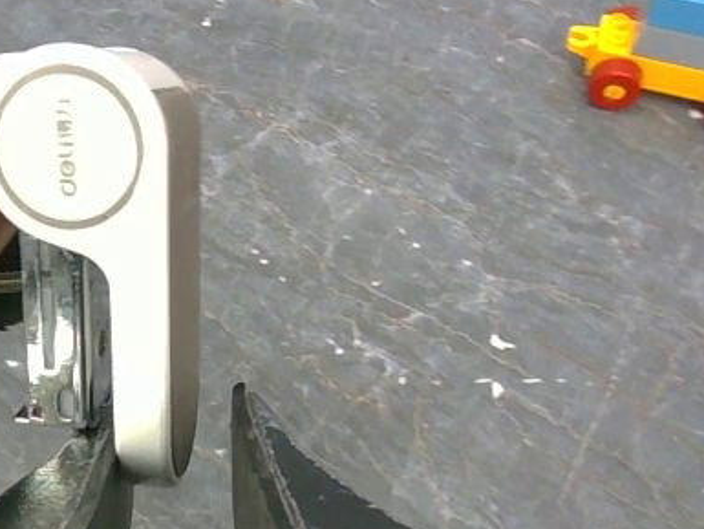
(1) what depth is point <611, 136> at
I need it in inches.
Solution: approx. 18.8 inches
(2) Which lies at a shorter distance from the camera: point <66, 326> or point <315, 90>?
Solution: point <66, 326>
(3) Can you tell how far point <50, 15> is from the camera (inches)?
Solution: approx. 19.0 inches
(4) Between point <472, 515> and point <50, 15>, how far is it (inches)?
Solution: approx. 15.0 inches
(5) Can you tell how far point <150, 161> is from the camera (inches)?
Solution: approx. 3.9 inches
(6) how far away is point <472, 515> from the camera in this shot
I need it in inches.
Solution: approx. 13.2 inches
